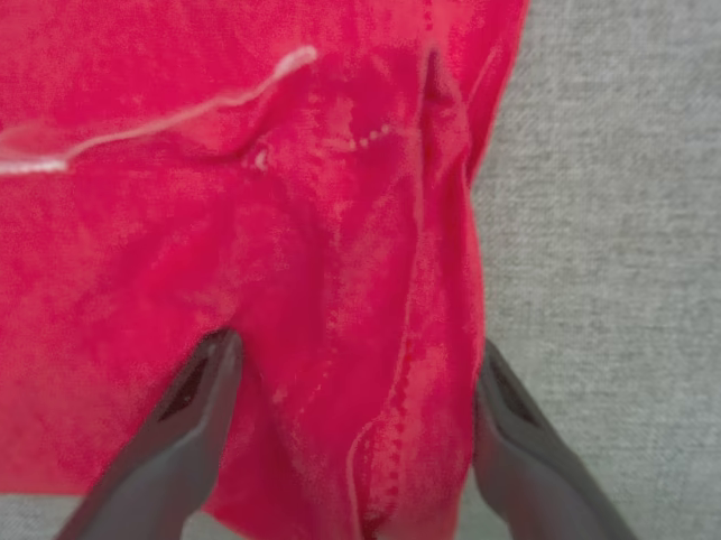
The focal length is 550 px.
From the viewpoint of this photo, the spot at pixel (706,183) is 97mm away.
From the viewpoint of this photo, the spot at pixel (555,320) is 101mm away.
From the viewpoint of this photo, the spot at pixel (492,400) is 87mm away.
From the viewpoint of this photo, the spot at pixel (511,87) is 96mm away.
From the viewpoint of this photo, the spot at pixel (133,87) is 96mm away.
